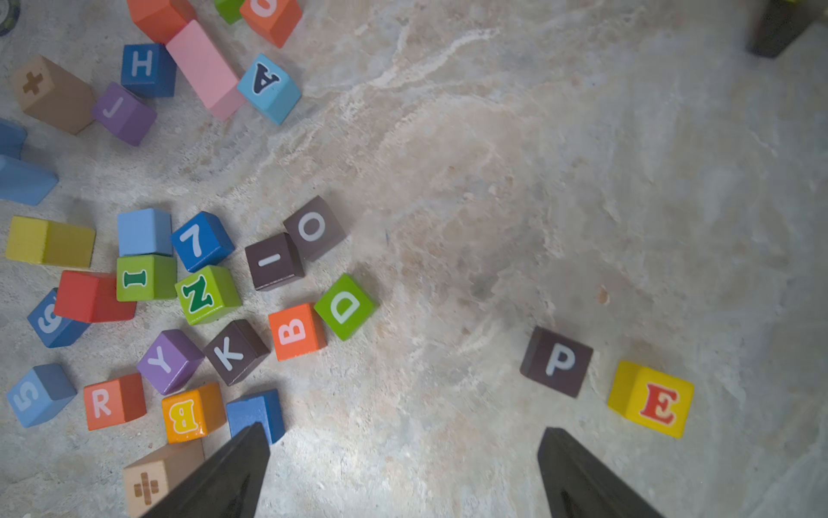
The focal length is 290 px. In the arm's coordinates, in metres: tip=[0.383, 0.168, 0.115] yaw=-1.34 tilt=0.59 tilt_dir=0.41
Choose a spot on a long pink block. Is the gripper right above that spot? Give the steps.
Long pink block: pixel (202, 63)
Spot straight below the gripper: (420, 374)
Error right in the picture ≈ -0.157 m
Error up in the picture ≈ 0.205 m
Picture right, in the arm's axes = (cos(yaw), sin(yaw)) = (cos(-1.34), sin(-1.34)) = (0.229, -0.973)
Picture up, in the arm's axes = (-sin(yaw), cos(yaw)) = (0.973, 0.229)
Move = error right · picture right + error up · picture up = -0.157 · (0.229, -0.973) + 0.205 · (0.973, 0.229) = (0.164, 0.200) m
Goal = tip + move = (0.383, 0.168) + (0.164, 0.200) = (0.547, 0.368) m
Distance to move = √(0.164² + 0.200²) = 0.259 m
Lined up (within 0.02 m)? 0.259 ≥ 0.02, so no
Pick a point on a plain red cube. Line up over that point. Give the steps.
Plain red cube: pixel (87, 303)
Spot straight below the gripper: (420, 374)
Error right in the picture ≈ -0.223 m
Error up in the picture ≈ 0.043 m
Picture right, in the arm's axes = (cos(yaw), sin(yaw)) = (cos(-1.34), sin(-1.34)) = (0.229, -0.973)
Picture up, in the arm's axes = (-sin(yaw), cos(yaw)) = (0.973, 0.229)
Move = error right · picture right + error up · picture up = -0.223 · (0.229, -0.973) + 0.043 · (0.973, 0.229) = (-0.009, 0.227) m
Goal = tip + move = (0.383, 0.168) + (-0.009, 0.227) = (0.374, 0.395) m
Distance to move = √((-0.009)² + 0.227²) = 0.227 m
Lined up before the move (within 0.02 m)? 0.227 ≥ 0.02, so no
